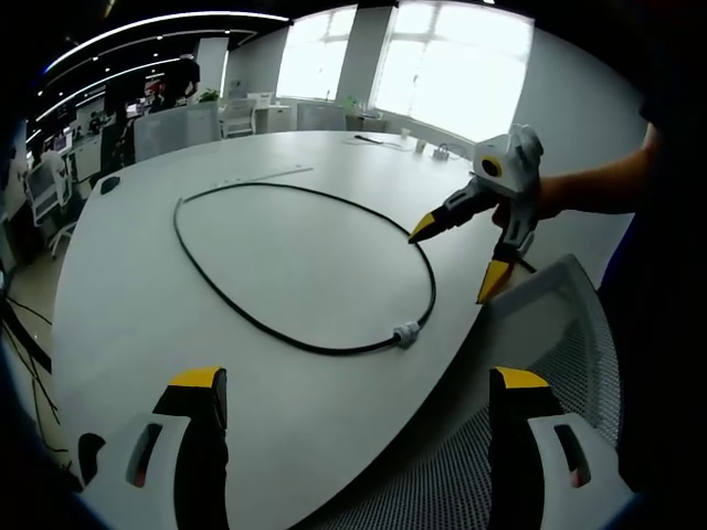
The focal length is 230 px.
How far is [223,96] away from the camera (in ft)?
14.028

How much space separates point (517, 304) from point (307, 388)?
0.311m

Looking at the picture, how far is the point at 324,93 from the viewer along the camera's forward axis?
2.993 m

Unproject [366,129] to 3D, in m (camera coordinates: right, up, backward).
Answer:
(0.107, 1.650, -2.428)

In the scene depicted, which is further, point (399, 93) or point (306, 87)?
point (306, 87)

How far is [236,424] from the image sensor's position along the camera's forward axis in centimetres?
15.6

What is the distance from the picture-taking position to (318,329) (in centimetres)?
25.9

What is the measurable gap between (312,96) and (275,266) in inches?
163.58

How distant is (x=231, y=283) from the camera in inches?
10.97

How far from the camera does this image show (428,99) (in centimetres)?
219.1

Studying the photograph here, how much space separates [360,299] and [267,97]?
3.839 m

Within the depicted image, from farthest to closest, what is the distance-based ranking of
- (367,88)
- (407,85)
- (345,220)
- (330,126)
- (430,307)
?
(367,88) > (407,85) > (330,126) > (345,220) > (430,307)

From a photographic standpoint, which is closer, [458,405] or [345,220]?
[458,405]

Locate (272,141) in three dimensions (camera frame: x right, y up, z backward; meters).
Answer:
(-0.379, 0.568, -0.888)

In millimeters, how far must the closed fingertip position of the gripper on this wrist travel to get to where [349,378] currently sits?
120

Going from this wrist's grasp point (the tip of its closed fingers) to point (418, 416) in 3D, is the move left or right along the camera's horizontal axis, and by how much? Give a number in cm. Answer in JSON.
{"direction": "right", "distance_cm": 6.2}

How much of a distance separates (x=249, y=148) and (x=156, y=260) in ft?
2.244

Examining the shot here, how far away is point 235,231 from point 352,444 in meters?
0.360

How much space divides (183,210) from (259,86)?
5.792 m

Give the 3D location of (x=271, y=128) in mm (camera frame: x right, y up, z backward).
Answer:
(-1333, 2175, -2985)

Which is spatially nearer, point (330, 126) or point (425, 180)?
point (425, 180)

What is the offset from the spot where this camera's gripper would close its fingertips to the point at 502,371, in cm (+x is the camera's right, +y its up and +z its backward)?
(6.4, 1.1, 3.0)

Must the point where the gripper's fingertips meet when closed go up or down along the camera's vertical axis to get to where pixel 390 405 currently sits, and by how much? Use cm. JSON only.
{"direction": "down", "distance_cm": 7.9}

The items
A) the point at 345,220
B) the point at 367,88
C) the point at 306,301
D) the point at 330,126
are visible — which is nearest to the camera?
the point at 306,301

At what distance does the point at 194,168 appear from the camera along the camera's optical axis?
0.557 meters

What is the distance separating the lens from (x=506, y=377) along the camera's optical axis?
80 mm

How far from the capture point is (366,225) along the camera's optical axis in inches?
17.90
